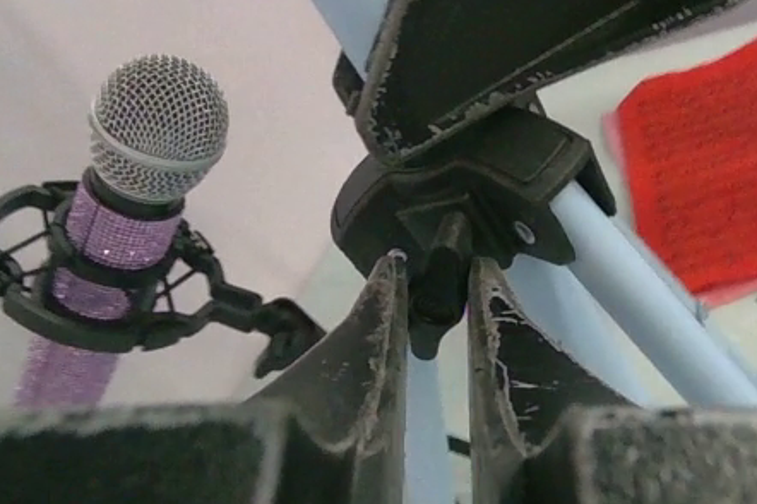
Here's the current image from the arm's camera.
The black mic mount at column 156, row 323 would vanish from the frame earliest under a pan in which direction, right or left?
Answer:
right
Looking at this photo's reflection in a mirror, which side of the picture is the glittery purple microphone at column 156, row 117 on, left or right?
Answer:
right
